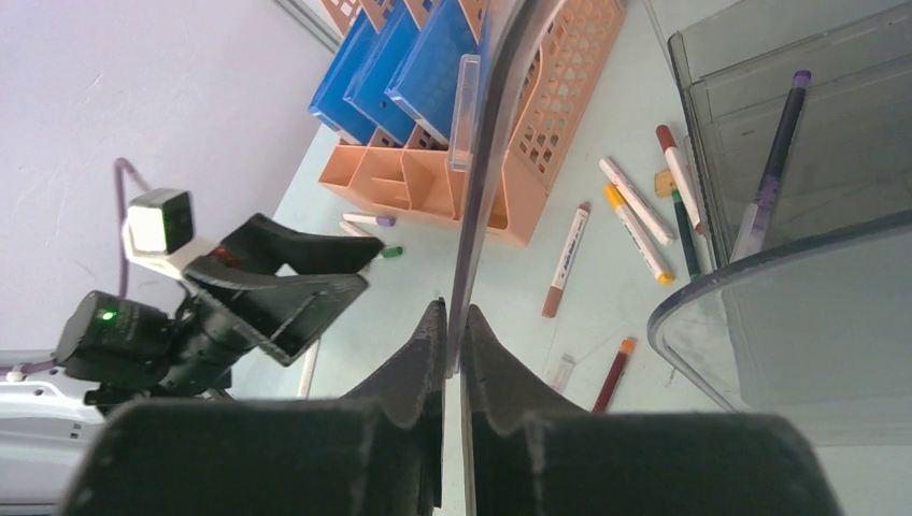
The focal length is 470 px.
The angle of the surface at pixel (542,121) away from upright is 2°.
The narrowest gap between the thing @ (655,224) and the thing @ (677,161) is 18 mm.
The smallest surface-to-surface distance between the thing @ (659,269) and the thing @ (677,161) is 36 mm.
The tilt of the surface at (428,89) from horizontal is 88°.
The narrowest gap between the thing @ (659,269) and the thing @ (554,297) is 24 mm.
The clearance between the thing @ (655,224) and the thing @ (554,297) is 32 mm.
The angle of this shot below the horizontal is 45°.
